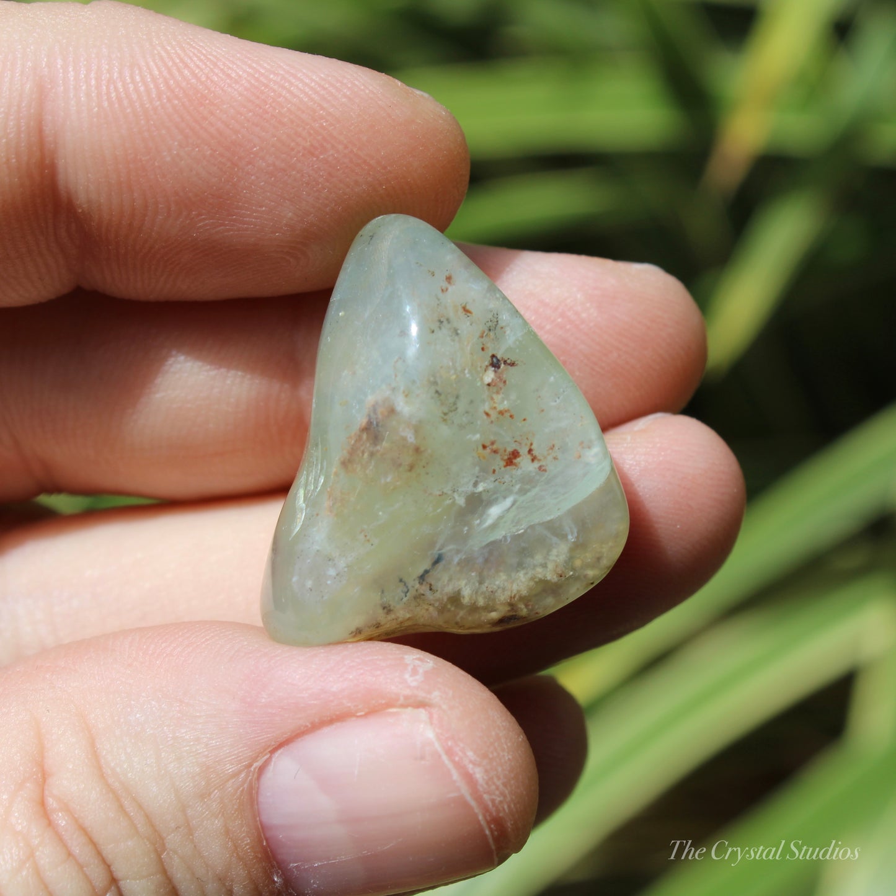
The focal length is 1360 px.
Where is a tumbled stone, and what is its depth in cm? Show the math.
Position in the image: (437, 459)
Edges: (434, 229), (437, 627)
Size in the image = √((437 - 434)² + (627 - 229)²) = 398 px
Actual size ≈ 3.0 cm
Distance from the camera = focal length · actual size / size in the image = 1360 · 3.0 / 398 = 10.3 cm
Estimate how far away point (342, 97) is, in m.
0.109
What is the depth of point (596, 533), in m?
0.102
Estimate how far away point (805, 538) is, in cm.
14.5
